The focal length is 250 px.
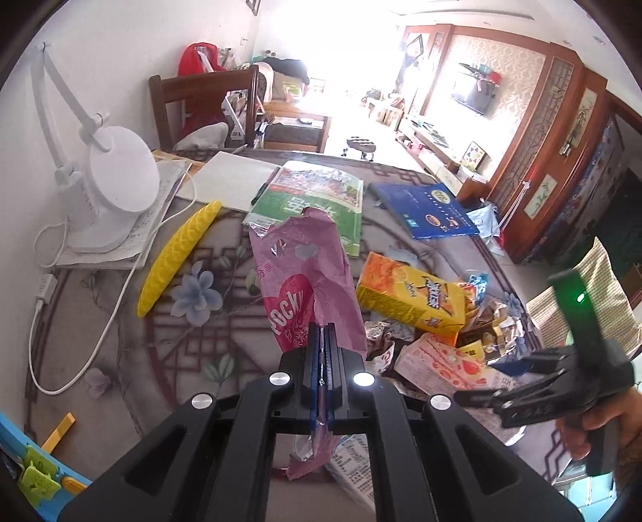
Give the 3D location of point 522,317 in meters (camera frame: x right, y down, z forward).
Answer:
(0.414, 0.095, 0.376)

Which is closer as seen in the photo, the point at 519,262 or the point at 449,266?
the point at 449,266

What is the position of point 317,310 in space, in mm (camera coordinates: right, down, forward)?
(-2, 20, 123)

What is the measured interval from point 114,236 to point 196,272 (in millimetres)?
150

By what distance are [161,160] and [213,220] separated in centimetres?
27.4

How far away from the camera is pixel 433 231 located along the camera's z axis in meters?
0.469

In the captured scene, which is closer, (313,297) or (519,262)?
(313,297)

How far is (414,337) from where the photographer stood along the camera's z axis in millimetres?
261

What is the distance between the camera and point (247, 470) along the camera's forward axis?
4.1 centimetres

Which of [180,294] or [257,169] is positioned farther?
[257,169]

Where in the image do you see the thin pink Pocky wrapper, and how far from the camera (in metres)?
(309, 281), 0.125 metres

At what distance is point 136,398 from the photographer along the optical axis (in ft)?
0.585

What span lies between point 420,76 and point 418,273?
4.512 meters

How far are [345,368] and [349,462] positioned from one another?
0.129 metres

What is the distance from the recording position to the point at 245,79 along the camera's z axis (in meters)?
0.654

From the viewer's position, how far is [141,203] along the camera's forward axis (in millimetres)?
297

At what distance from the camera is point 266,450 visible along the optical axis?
51 mm

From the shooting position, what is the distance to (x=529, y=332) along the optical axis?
0.354 metres

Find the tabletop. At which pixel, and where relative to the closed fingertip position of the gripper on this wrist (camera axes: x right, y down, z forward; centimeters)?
[120,341], offset (-23.5, 4.8, 8.0)
